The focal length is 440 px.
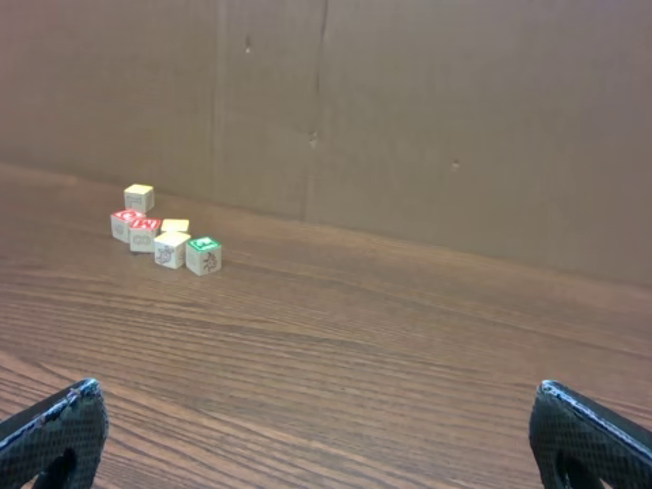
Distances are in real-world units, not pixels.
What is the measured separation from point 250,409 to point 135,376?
96mm

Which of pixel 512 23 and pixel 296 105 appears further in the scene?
pixel 296 105

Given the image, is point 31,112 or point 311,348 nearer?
point 311,348

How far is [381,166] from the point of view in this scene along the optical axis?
59.6cm

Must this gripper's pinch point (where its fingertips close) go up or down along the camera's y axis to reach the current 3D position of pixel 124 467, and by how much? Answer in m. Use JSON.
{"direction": "down", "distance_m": 0.105}

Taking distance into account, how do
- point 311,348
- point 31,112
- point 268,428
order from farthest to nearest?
point 31,112 → point 311,348 → point 268,428

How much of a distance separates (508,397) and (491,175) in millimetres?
299

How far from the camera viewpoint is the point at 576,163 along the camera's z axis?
1.766 feet

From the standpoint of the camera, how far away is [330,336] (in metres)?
0.414

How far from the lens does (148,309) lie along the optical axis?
0.418 m

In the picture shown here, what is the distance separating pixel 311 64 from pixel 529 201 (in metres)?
0.330

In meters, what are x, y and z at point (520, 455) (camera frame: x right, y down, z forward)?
(0.139, 0.151, 0.316)

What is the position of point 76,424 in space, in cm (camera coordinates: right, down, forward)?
(-4.8, 3.5, 8.3)

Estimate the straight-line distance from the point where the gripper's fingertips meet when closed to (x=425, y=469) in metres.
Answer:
0.244

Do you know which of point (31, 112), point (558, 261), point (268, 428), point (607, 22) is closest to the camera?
point (268, 428)

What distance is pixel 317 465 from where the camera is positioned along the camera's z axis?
0.290 metres

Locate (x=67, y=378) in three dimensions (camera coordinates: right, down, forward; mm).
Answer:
(-198, 102, 330)

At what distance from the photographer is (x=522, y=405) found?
1.184ft

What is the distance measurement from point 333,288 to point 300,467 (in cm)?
22.6

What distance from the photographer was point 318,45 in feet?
1.817

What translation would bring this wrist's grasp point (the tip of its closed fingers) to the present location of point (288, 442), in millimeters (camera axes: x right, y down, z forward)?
(-23, 102, 208)

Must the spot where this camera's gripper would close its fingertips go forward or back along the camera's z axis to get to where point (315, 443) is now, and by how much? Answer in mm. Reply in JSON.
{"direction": "forward", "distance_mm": 210}

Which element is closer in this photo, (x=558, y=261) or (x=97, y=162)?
(x=558, y=261)

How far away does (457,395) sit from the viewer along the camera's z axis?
1.191 ft

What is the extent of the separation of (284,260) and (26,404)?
0.297 metres

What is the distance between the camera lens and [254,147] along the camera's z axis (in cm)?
62.8

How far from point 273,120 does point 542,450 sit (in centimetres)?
57.0
